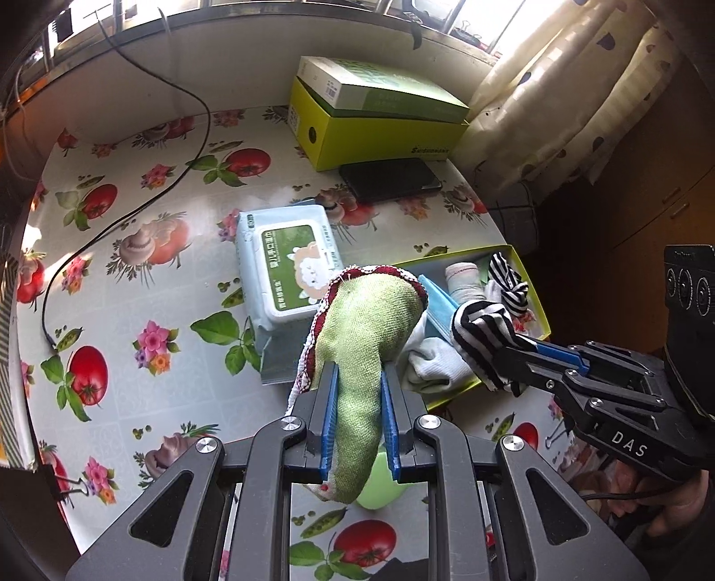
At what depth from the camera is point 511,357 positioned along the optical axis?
135 millimetres

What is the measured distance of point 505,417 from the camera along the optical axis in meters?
0.301

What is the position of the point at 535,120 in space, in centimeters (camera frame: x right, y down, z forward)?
(35.0, -34.9, 36.4)

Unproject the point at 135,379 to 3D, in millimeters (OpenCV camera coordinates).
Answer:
(-226, 81, 206)

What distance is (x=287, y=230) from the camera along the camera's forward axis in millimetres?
242

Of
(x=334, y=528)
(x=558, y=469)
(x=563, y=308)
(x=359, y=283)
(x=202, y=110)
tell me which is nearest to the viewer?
(x=359, y=283)

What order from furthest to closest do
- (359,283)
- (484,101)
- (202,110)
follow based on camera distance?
(484,101) > (202,110) > (359,283)

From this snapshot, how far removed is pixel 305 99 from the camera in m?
0.311

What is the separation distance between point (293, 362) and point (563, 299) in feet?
3.535

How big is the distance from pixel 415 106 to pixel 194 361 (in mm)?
419

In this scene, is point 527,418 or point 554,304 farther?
point 554,304

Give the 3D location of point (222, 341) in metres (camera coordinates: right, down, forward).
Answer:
(-0.133, 0.041, 0.250)

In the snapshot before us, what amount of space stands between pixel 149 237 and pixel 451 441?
362mm

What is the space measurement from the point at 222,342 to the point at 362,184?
0.276 meters

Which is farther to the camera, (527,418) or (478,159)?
(478,159)

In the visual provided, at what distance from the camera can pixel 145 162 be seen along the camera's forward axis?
29.7cm

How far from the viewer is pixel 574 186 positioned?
0.683 metres

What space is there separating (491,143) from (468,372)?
435 millimetres

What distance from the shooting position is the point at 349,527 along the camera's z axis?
21.1 cm

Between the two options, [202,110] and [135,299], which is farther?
[202,110]

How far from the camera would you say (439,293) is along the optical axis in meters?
0.288

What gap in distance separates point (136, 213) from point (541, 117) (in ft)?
2.305

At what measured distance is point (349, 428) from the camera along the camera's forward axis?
102 mm
